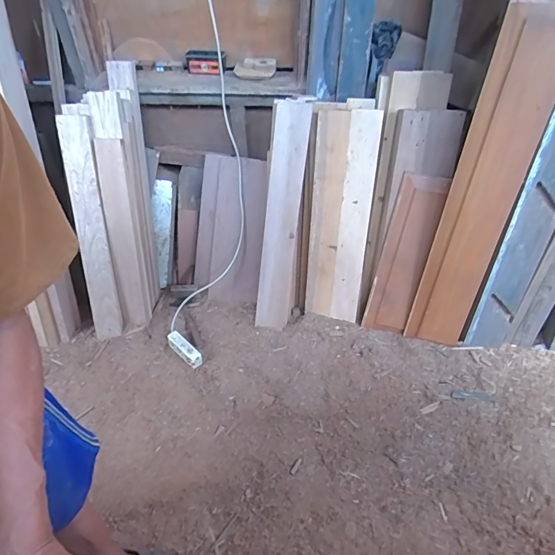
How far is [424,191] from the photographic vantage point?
4.056ft

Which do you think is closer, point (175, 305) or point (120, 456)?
point (120, 456)

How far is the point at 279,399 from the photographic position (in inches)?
49.89

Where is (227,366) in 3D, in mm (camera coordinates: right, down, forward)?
(-175, 310, 1350)

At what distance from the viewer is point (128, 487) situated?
108.2 centimetres

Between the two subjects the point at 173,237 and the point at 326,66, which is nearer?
the point at 326,66

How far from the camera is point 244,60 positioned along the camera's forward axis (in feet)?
4.100

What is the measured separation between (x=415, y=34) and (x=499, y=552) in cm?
142.2

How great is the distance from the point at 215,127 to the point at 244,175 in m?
0.196

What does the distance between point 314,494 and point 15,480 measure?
92.0 cm

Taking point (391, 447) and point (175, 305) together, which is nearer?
point (391, 447)

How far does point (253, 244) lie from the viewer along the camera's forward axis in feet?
4.704

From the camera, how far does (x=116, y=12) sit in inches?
49.15

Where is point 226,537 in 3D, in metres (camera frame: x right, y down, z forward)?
(-0.133, 0.673, 1.006)

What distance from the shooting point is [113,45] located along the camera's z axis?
50.80 inches

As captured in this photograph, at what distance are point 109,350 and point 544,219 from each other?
149.1 cm

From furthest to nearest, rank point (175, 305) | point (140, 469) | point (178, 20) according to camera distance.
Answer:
point (175, 305) > point (178, 20) > point (140, 469)

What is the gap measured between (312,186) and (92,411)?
1.011 m

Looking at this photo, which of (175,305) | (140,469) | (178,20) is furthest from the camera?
(175,305)

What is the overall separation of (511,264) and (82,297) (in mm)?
1495

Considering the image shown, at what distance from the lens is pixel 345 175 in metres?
1.221

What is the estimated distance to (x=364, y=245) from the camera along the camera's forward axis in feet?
4.527

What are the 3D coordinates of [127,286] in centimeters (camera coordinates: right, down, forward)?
(-52.0, 2.9, 134.7)
